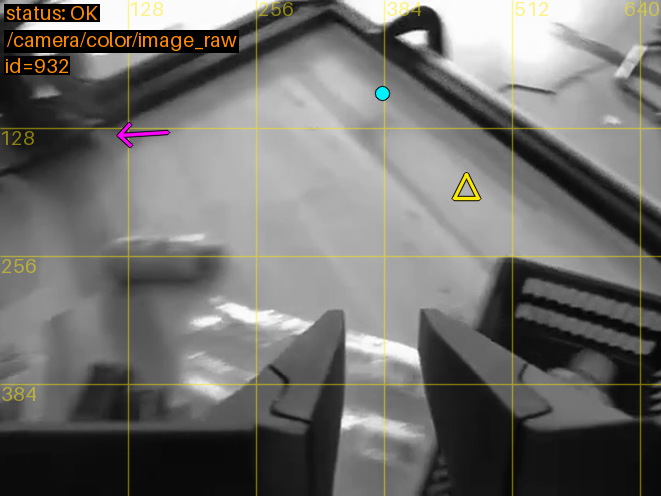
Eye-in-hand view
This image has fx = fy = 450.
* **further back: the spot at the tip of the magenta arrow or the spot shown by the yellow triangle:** The spot at the tip of the magenta arrow.
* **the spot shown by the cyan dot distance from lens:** 460 millimeters.
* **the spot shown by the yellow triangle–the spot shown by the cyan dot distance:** 155 millimeters.
